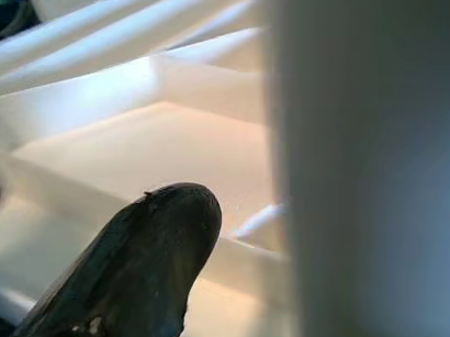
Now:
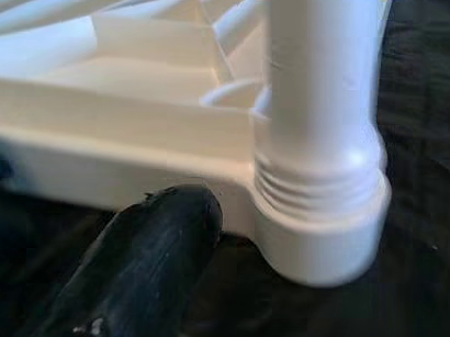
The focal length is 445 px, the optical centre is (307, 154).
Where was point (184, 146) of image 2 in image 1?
hidden
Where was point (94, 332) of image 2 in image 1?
on the gripper
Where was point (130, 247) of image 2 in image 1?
on the gripper
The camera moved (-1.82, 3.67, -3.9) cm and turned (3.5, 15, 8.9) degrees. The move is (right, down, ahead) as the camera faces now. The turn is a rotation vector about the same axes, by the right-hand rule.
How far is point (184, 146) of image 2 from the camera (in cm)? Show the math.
In image 1: hidden, so can't triangulate
Depth ≈ 16.1 cm
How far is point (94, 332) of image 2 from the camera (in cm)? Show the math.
In image 1: it moves with the camera, so can't triangulate
Depth ≈ 5.7 cm
